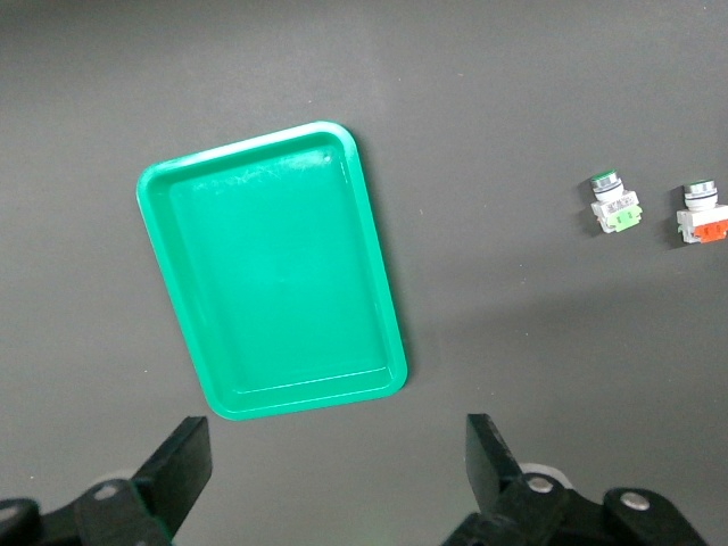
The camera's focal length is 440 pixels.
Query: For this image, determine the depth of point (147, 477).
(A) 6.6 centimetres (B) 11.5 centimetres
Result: (B) 11.5 centimetres
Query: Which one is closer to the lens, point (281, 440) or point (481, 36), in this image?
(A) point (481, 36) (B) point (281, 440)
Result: (A) point (481, 36)
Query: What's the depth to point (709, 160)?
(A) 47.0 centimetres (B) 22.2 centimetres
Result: (A) 47.0 centimetres
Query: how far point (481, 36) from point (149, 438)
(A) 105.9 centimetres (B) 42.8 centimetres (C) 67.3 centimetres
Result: (C) 67.3 centimetres
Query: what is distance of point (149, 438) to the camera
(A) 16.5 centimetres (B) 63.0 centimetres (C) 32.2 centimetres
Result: (B) 63.0 centimetres
